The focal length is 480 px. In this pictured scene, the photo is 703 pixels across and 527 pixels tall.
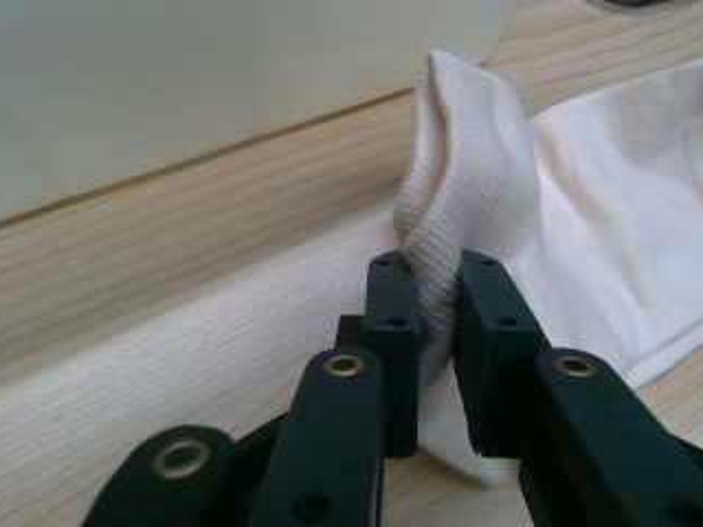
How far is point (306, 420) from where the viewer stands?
0.06 metres

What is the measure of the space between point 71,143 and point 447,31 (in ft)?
0.39

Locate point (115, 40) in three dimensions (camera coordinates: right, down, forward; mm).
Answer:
(-50, -47, 104)

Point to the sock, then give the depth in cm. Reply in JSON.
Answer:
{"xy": [644, 220], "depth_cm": 14.8}

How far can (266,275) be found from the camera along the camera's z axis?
5.41 inches

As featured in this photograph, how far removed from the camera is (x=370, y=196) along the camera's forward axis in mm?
155

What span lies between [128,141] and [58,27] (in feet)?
0.12

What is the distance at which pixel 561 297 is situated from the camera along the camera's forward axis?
4.75 inches

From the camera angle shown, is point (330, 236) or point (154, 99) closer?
point (154, 99)

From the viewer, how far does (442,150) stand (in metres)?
0.10

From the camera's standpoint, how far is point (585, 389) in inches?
2.49

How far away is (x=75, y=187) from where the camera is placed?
0.13 meters

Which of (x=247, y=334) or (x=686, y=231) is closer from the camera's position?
(x=247, y=334)

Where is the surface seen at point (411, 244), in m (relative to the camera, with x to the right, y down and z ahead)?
(0.012, -0.004, 0.093)

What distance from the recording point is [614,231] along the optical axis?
0.14 meters

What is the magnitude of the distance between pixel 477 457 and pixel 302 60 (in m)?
0.11

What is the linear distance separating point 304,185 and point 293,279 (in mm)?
34

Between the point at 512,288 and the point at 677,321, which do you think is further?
the point at 677,321
